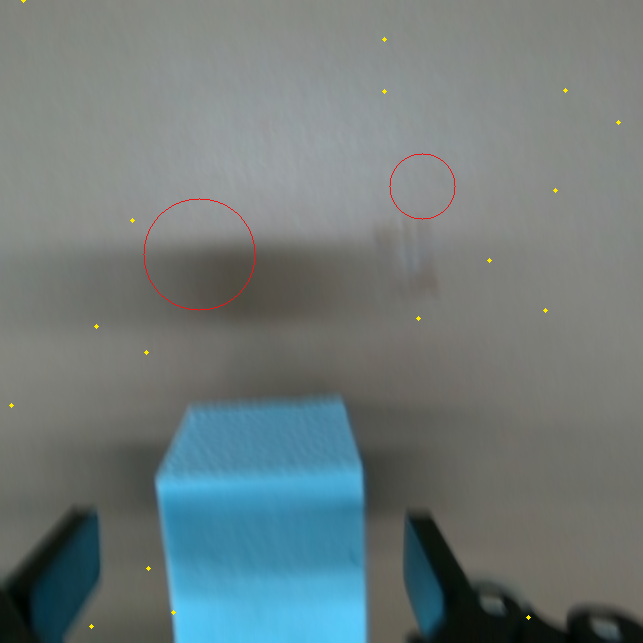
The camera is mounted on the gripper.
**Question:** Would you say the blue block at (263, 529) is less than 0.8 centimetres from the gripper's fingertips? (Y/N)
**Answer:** N

